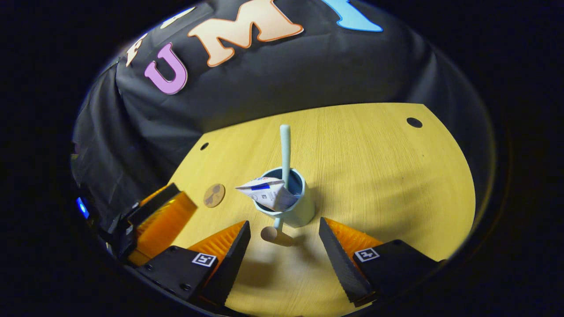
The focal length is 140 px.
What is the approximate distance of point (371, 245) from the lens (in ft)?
0.25

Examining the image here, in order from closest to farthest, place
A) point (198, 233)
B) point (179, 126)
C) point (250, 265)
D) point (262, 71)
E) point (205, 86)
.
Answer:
point (250, 265)
point (198, 233)
point (262, 71)
point (205, 86)
point (179, 126)

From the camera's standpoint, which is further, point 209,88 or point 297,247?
point 209,88

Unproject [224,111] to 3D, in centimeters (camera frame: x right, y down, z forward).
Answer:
(-25.7, -25.5, 55.0)

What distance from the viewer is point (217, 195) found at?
35.3 centimetres

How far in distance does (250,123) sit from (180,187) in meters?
0.44

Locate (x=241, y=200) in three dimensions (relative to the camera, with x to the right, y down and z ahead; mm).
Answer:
(-98, 106, 317)

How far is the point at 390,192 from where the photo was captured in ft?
0.65

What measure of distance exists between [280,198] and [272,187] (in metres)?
0.02

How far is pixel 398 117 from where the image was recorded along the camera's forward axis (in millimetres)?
310

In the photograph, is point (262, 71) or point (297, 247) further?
point (262, 71)

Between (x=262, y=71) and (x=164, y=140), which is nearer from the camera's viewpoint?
(x=262, y=71)

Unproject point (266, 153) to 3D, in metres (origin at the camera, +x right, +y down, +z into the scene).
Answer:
(-0.047, -0.029, 0.410)

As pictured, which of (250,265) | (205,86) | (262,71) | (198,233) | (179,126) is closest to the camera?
(250,265)

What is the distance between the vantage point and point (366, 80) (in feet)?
1.12

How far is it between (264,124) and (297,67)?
28.3 cm

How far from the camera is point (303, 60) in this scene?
0.34 m

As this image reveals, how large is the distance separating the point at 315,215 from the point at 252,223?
13.2 cm

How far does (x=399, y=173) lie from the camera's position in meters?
0.21

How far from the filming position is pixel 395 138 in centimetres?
27.1

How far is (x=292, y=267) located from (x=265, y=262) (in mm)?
52

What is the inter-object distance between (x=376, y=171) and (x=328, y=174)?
10.4 cm

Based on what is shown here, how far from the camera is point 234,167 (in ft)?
1.37
